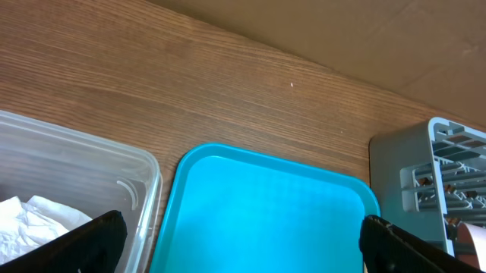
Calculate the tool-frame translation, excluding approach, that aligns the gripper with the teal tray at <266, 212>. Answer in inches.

1.2 in right, 6.5 in down

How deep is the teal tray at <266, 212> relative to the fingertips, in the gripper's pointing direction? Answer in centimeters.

18.3 cm

